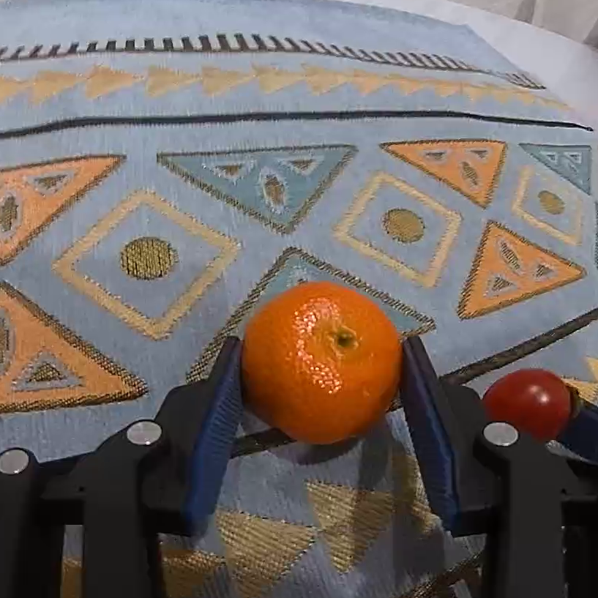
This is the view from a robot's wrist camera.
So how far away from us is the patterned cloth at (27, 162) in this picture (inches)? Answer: 5.7 in
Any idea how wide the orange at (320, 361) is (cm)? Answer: 4.0 cm
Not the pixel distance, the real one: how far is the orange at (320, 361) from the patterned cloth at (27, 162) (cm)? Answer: 13.3 cm
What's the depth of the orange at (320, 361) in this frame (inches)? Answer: 4.0 in
